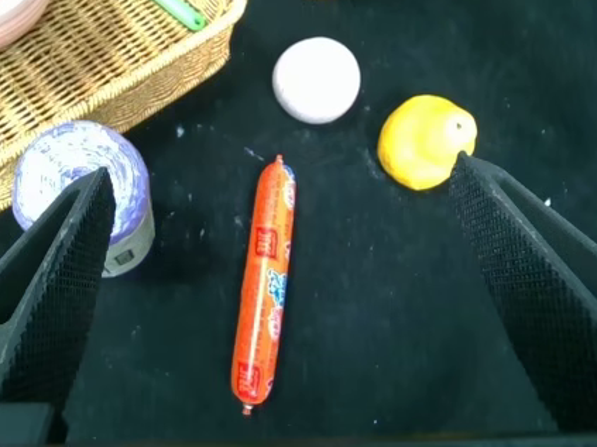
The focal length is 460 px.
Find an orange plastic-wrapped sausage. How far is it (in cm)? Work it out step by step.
Position in the image: (274, 205)
Endpoints: (242, 282), (286, 287)
Size in the image = sqrt((286 - 242)**2 + (287 - 282)**2) = 44 px
Actual size ~ 2.9 cm
Distance from the camera = focal length * actual size / size in the image = 460 * 2.9 / 44 = 30.3 cm
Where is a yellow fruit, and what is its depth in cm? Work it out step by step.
Position in the image: (428, 131)
Endpoints: (391, 174), (458, 107)
Size in the image = sqrt((458 - 391)**2 + (174 - 107)**2) = 95 px
Actual size ~ 7.0 cm
Distance from the camera = focal length * actual size / size in the image = 460 * 7.0 / 95 = 33.9 cm
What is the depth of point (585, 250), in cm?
9.3
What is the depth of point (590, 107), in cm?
44.1
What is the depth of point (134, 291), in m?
0.312
